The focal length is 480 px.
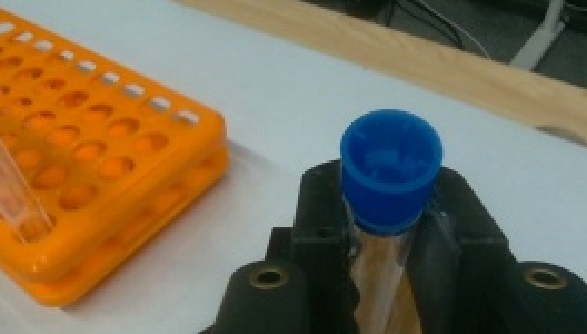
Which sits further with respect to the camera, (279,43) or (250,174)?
(279,43)

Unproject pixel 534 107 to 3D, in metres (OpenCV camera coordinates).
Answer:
(0.188, -0.046, 0.362)

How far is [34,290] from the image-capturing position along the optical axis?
22.9 cm

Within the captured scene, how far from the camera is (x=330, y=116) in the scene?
13.32 inches

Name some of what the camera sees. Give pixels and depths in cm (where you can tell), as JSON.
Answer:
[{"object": "blue-capped test tube", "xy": [390, 179]}, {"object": "orange tube rack", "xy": [61, 154], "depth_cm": 25.4}]

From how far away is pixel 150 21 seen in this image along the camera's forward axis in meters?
0.447

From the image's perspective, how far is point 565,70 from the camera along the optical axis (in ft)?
4.563

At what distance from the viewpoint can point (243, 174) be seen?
303 millimetres

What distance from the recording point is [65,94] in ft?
0.959

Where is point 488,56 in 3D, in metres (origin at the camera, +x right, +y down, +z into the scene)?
(0.614, -0.347, 1.483)

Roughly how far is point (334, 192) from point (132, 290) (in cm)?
19.9

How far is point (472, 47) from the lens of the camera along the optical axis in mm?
1520

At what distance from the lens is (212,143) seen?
26.4 cm

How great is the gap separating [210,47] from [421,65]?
0.180m

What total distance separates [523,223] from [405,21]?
153.1 centimetres

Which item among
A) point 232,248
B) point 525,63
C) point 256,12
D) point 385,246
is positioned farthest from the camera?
point 525,63

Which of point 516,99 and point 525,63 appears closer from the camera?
point 516,99

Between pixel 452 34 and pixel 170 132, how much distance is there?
1521 millimetres
